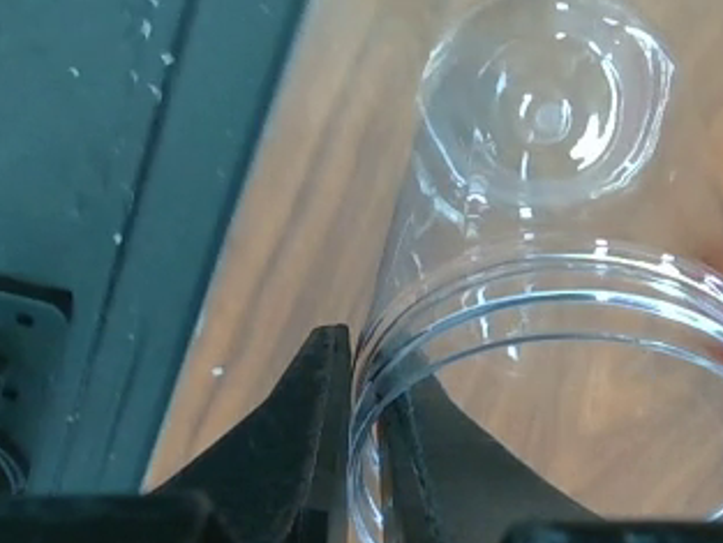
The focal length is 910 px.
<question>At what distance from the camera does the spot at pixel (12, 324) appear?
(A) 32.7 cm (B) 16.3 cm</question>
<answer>(A) 32.7 cm</answer>
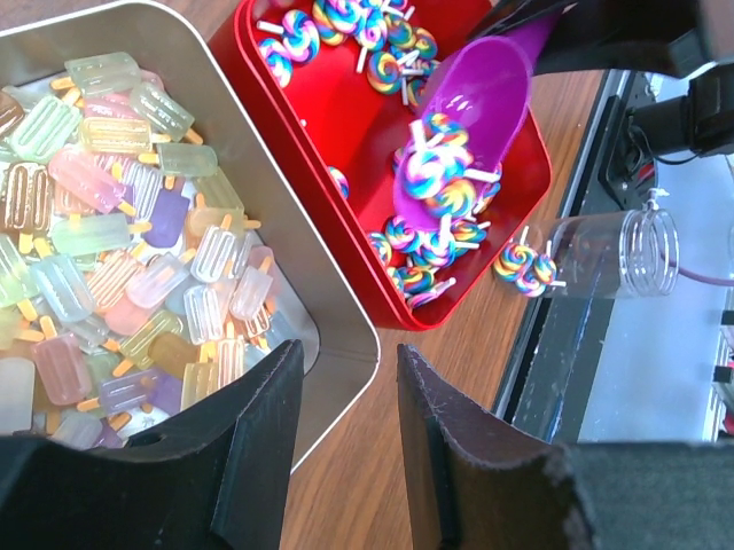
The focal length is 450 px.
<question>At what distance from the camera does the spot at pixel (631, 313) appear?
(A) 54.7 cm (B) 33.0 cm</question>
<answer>(A) 54.7 cm</answer>
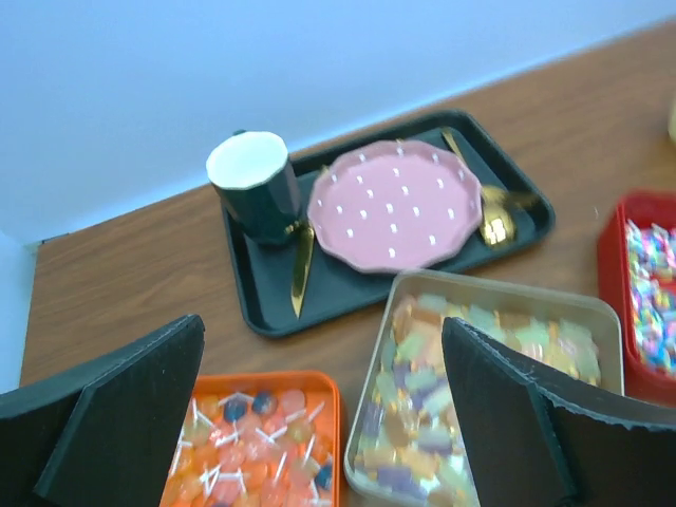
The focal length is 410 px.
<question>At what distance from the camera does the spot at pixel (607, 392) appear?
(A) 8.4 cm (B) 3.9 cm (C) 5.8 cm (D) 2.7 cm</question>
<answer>(A) 8.4 cm</answer>
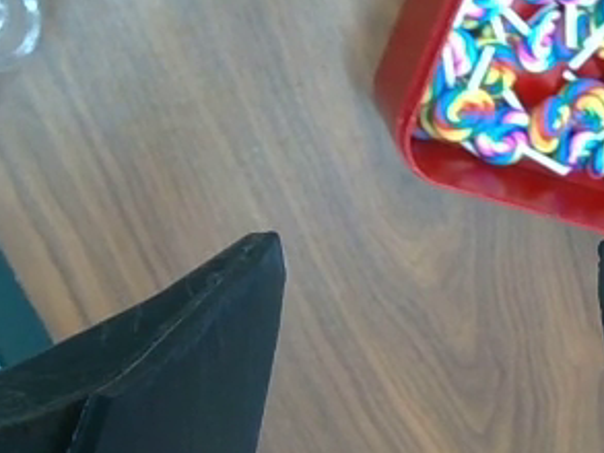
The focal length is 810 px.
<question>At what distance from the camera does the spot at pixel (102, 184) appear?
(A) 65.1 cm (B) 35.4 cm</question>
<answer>(B) 35.4 cm</answer>
